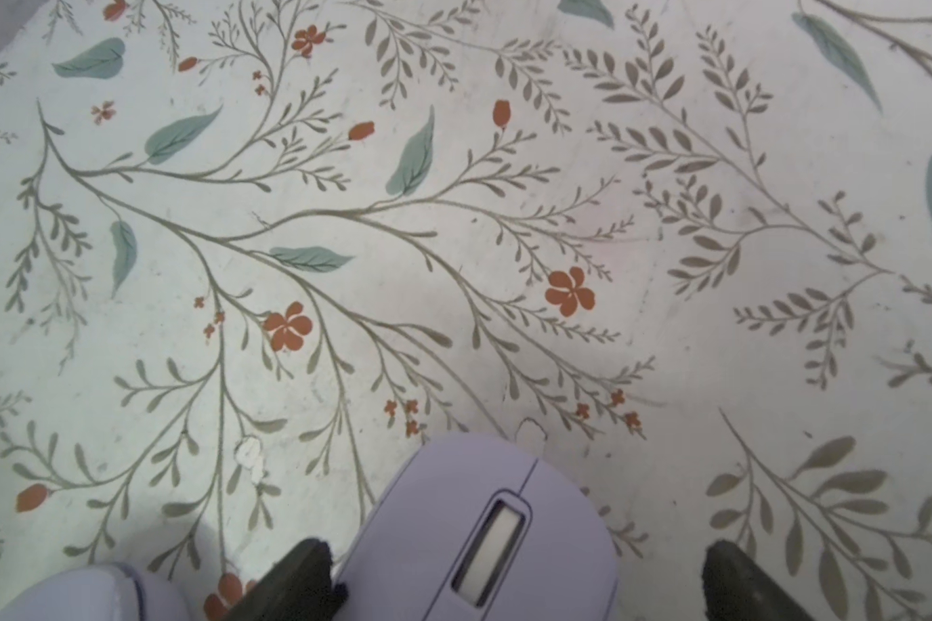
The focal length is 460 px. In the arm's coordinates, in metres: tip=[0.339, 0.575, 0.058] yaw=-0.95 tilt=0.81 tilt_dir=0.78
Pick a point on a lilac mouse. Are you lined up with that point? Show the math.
Lilac mouse: at (478, 582)
Going straight down, the gripper lands at: (520, 572)
Offset right in the image ≈ -0.008 m
Offset up in the image ≈ -0.001 m
Image right, in the arm's axes = (cos(yaw), sin(yaw)) = (cos(-0.95), sin(-0.95)) = (0.582, -0.813)
Image up, in the arm's axes = (-sin(yaw), cos(yaw)) = (0.813, 0.582)
Move = offset right × image right + offset up × image up = -0.008 × (0.582, -0.813) + (-0.001) × (0.813, 0.582) = (-0.005, 0.006) m
New position = tip + move = (0.339, 0.575) + (-0.005, 0.006) = (0.334, 0.581) m
Distance to move = √((-0.005)² + 0.006²) = 0.008 m
Lined up (within 0.02 m)? 0.008 < 0.02, so yes
